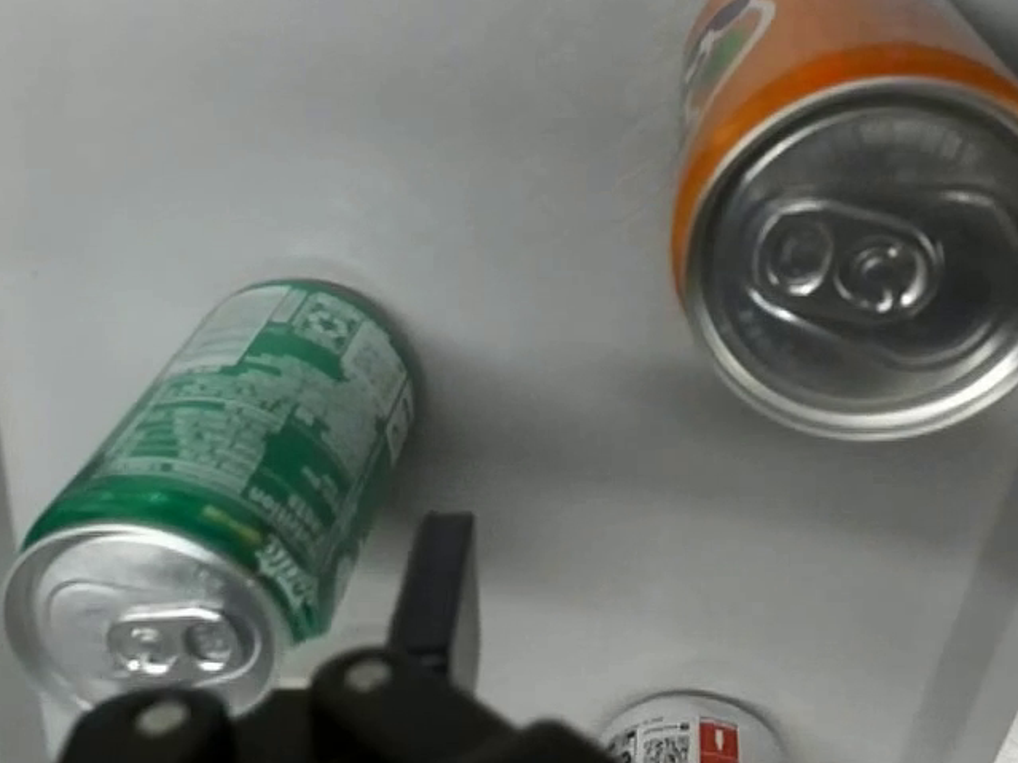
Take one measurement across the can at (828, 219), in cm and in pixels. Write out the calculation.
Real size ~ 5.3 cm
Edge pixels: (696, 334), (1005, 67)
Size in the image = sqrt((1005 - 696)**2 + (334 - 67)**2) = 408 px
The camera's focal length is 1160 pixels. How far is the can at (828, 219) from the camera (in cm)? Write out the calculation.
Depth = focal length * real size / size in the image = 1160 * 5.3 / 408 = 15.1 cm
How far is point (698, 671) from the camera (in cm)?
33.8
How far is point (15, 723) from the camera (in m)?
0.367
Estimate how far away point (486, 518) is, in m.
0.317
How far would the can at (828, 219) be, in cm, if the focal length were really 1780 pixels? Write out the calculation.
Depth = focal length * real size / size in the image = 1780 * 5.3 / 408 = 23.1 cm
